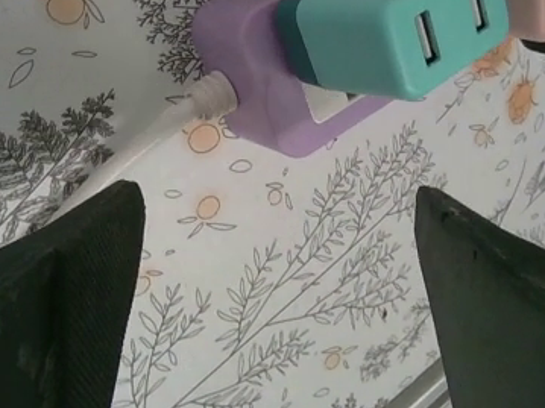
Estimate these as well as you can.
Which side of the purple power strip @ (248, 53), left or right in the camera view, faces away from the teal plug @ (393, 31)?
left
To push the teal plug @ (393, 31) off the farther of the photo's left and right edges, which side of it do I poke, right or left?
right
